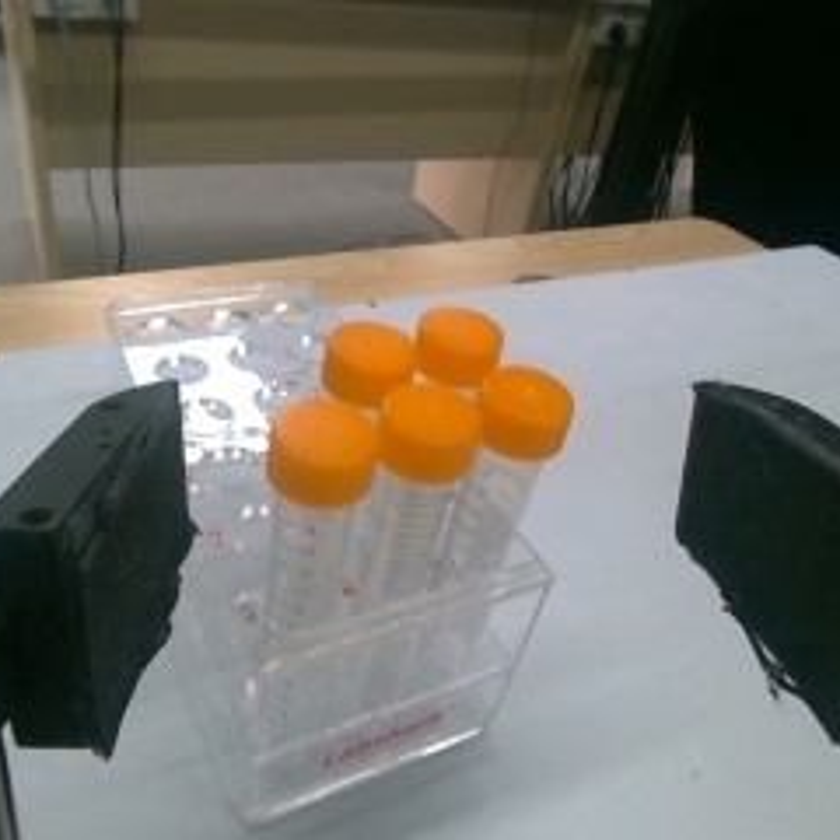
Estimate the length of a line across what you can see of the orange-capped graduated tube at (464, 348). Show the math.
Actual size ≈ 1.9 cm
Edges: (419, 334), (499, 360)
Size in the image = √((499 - 419)² + (360 - 334)²) = 84 px
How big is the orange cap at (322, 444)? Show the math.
Actual size ≈ 2.1 cm
Edges: (322, 400), (322, 505)
Size in the image = 505 - 400 = 105 px
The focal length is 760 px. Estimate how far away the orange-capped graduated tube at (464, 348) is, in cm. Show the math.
Distance from the camera = focal length · actual size / size in the image = 760 · 1.9 / 84 = 17.2 cm
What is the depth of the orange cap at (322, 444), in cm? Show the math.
Distance from the camera = focal length · actual size / size in the image = 760 · 2.1 / 105 = 15.2 cm
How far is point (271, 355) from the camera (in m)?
0.253
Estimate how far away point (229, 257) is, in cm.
192.7
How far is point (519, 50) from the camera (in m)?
1.605
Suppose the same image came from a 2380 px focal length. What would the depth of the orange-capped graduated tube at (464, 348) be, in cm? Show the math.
Distance from the camera = focal length · actual size / size in the image = 2380 · 1.9 / 84 = 53.8 cm
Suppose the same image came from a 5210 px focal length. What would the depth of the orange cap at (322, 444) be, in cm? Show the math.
Distance from the camera = focal length · actual size / size in the image = 5210 · 2.1 / 105 = 104.2 cm
